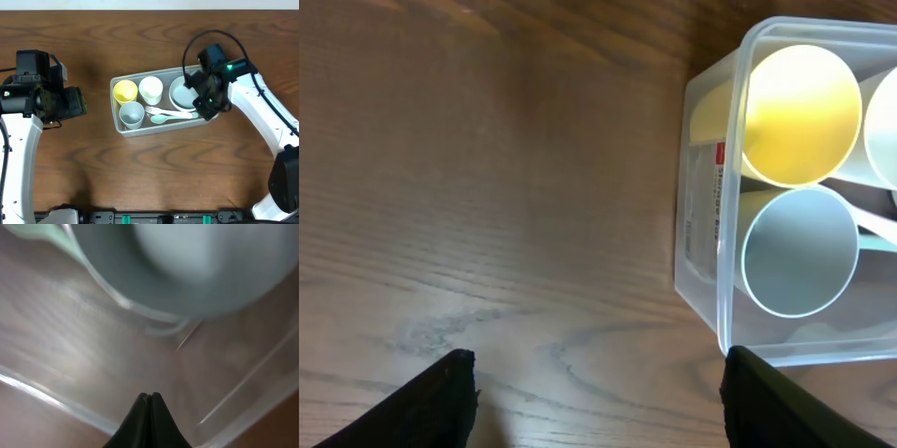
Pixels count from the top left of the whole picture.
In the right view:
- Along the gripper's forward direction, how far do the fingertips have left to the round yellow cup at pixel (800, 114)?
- Approx. 0.191 meters.
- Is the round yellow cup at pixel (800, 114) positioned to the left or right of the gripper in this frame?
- Confirmed: right.
